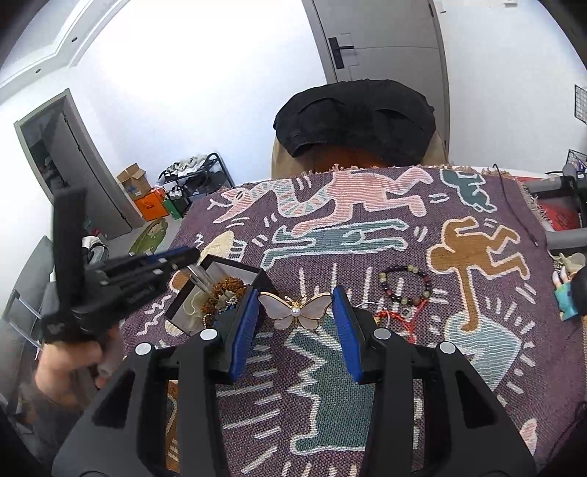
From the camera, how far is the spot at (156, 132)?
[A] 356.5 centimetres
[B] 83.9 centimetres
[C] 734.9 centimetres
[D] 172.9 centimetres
D
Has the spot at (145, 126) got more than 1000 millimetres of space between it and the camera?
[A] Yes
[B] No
A
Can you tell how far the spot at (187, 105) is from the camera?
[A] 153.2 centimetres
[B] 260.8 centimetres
A
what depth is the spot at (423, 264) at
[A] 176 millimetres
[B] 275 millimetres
B
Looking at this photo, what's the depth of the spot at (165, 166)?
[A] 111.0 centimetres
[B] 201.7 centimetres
B
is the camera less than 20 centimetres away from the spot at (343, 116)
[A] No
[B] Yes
A
